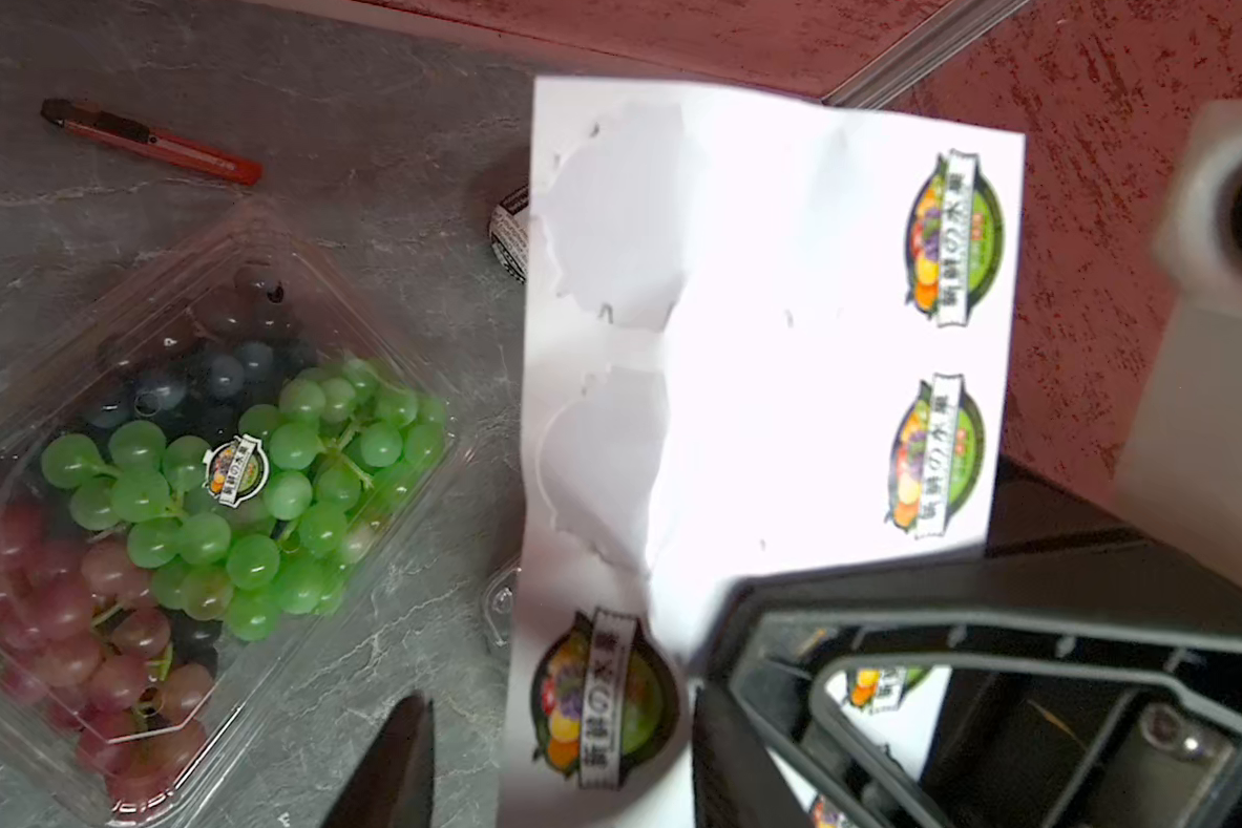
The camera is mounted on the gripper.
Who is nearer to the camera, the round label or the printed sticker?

the printed sticker

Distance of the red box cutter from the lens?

14.7 in

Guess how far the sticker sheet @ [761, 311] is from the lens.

3.4 in

